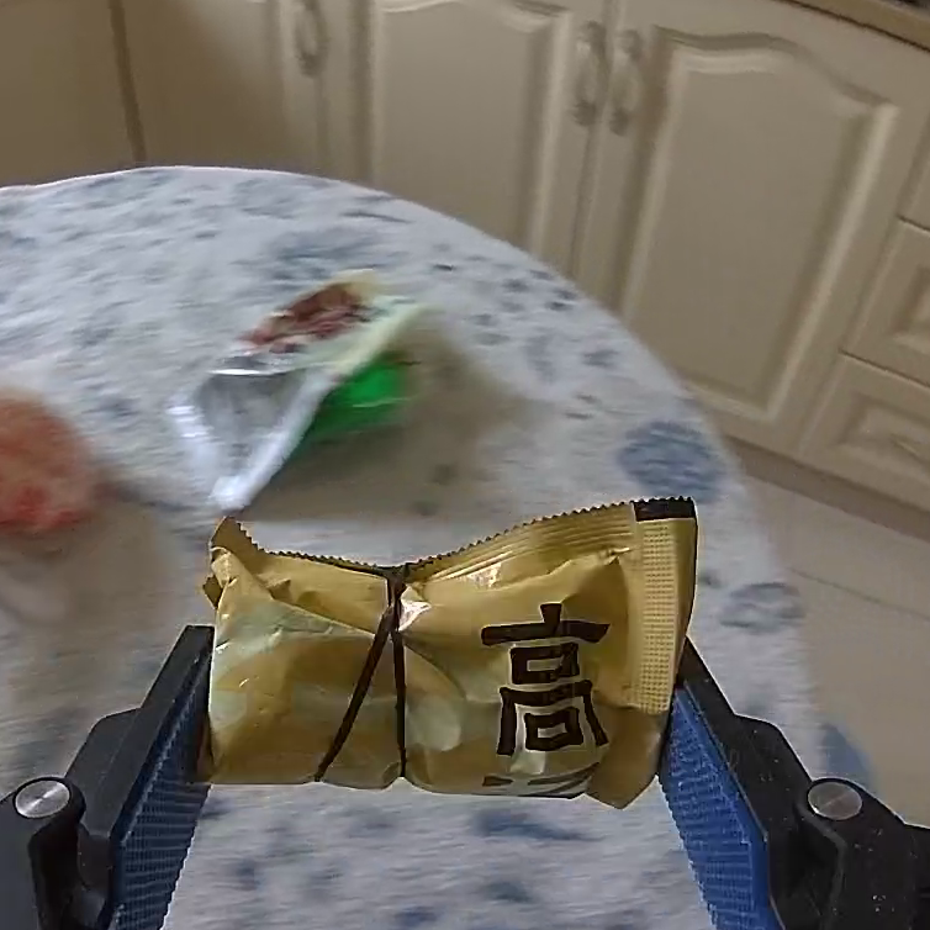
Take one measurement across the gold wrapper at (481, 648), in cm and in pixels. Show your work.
True size ≈ 6.1 cm
Edges: (214, 641), (677, 654)
Size in the image = sqrt((677 - 214)^2 + (654 - 641)^2) = 463 px
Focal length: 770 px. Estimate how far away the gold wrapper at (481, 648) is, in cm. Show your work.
Depth = focal length * true size / size in the image = 770 * 6.1 / 463 = 10.1 cm
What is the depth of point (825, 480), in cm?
116.6
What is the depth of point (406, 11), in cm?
89.5
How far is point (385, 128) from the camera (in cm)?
104.3
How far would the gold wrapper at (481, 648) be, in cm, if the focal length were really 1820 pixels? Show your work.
Depth = focal length * true size / size in the image = 1820 * 6.1 / 463 = 24.0 cm
